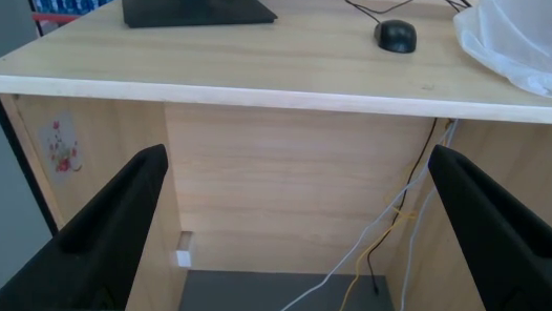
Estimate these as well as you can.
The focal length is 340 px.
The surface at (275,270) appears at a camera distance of 1285 mm.
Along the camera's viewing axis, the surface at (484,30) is 450 mm out.
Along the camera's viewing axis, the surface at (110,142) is 591 mm out.
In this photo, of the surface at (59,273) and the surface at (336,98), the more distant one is the surface at (336,98).
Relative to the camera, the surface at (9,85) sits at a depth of 332 mm.
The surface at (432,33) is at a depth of 577 mm.
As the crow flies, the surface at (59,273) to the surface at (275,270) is 1282 mm.
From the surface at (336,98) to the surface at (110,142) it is 430 mm.
